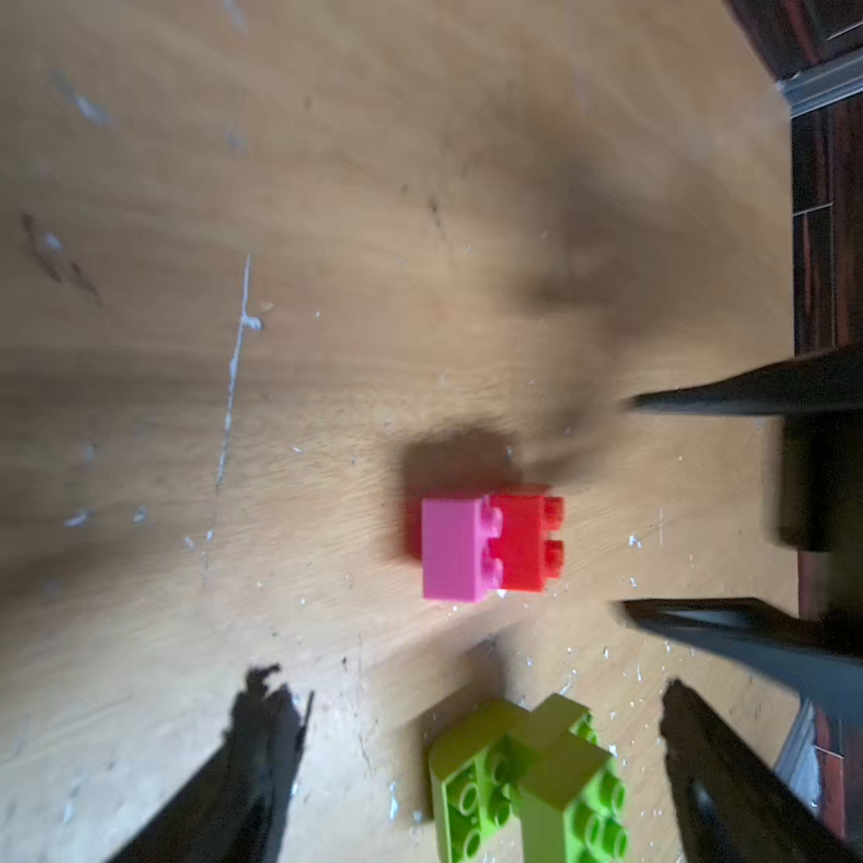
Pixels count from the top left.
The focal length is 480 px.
Prompt: Imagine wiping the image blank with a sideways stroke beginning at the right border. Does the lime green lego brick at [572, 789] vanish ahead of the centre point?
(A) no
(B) yes
Response: B

Prompt: Where would you grab the lime green lego brick at [572, 789], its left or right side, to pull it in toward the middle of the image?
(A) right
(B) left
Response: B

